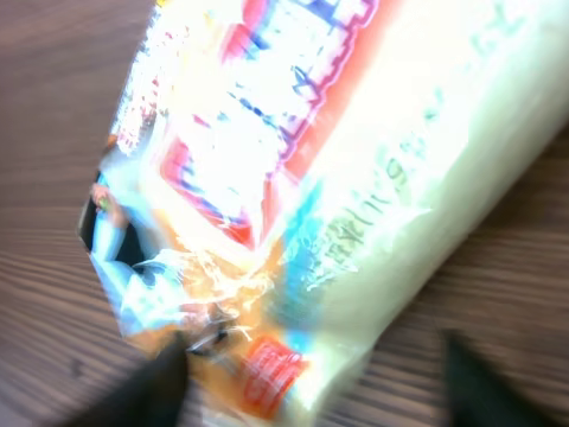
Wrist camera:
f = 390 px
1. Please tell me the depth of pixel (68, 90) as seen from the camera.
20.2 cm
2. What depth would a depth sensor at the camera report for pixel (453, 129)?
8.0 cm
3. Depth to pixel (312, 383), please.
12.0 cm
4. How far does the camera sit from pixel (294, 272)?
10.5 cm
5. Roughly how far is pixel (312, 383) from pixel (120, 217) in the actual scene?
8.5 cm
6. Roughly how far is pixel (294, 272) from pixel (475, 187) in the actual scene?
5.1 cm
